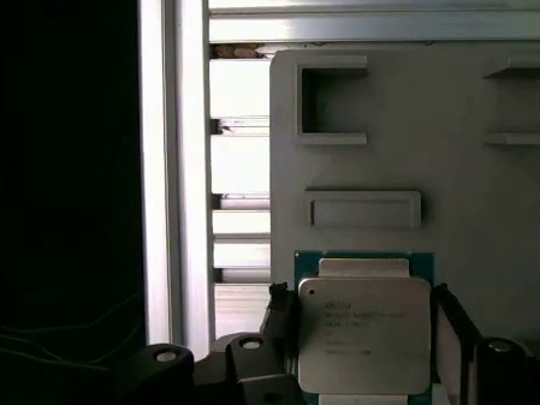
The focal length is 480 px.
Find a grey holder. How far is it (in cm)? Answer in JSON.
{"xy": [539, 109], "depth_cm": 23.7}
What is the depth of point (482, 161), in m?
0.24
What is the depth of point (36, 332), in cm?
110.1
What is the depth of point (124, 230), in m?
1.08
